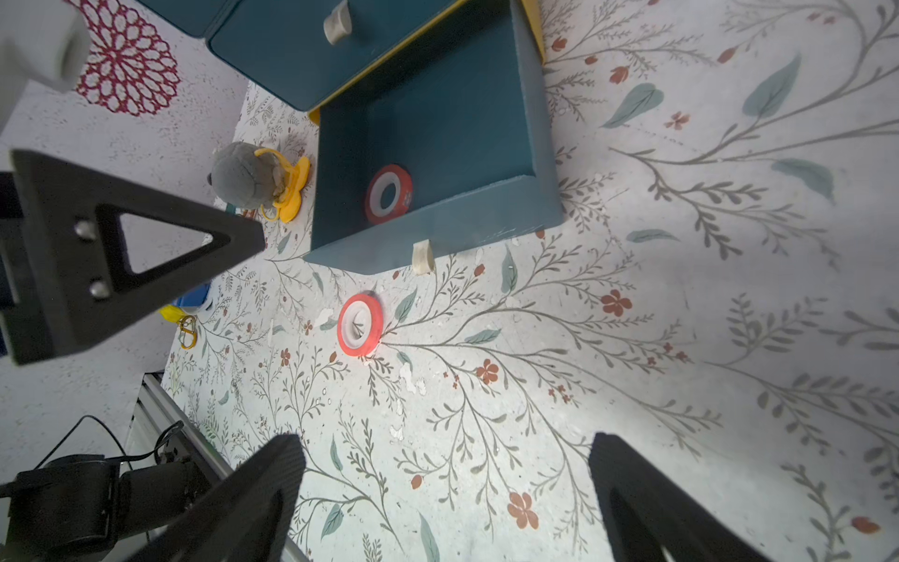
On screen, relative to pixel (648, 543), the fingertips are higher.
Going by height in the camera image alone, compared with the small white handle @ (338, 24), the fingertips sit lower.
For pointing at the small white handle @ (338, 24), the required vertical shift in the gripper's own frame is up.
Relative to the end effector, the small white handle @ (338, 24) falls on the left.
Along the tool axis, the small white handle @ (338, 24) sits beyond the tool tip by 15.7 centimetres.
